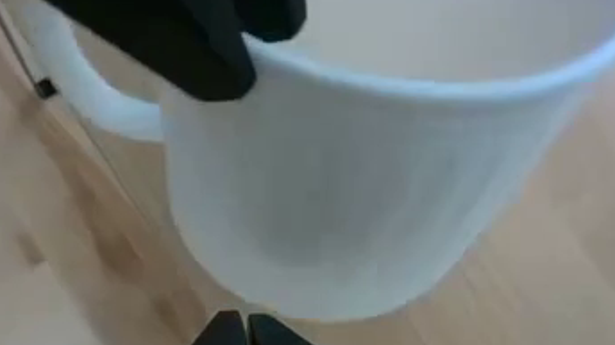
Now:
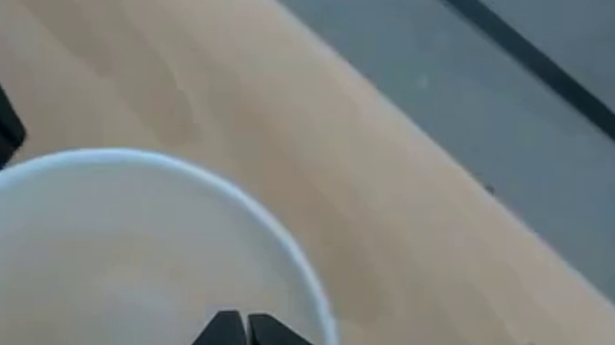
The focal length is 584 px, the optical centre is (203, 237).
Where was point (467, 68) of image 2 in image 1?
out of view
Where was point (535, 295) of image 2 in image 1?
out of view
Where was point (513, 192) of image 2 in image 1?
out of view
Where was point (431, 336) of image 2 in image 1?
out of view
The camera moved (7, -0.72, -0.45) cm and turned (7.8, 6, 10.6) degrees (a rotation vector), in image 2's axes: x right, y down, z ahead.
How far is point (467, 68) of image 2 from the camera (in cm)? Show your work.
In image 1: out of view, so can't triangulate
Depth by eye ≈ 147.9 cm
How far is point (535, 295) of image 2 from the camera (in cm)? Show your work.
In image 1: out of view, so can't triangulate
Depth by eye ≈ 21.7 cm
